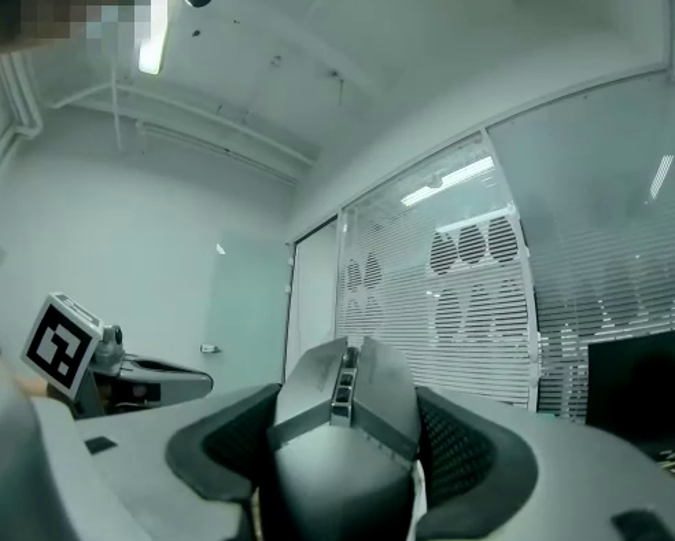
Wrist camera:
What's the camera depth reading for the mouse at (338, 467)? A rough figure will do. Answer: Maybe 6 cm.
So how far away from us is point (522, 304) in this picture? A rough figure will do. Answer: I'd estimate 65 cm.
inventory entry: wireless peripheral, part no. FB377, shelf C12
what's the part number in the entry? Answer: FB377
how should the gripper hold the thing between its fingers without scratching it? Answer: gently, by its sides
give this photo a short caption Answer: computer mouse held in a gripper
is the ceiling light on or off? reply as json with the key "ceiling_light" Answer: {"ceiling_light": "on"}
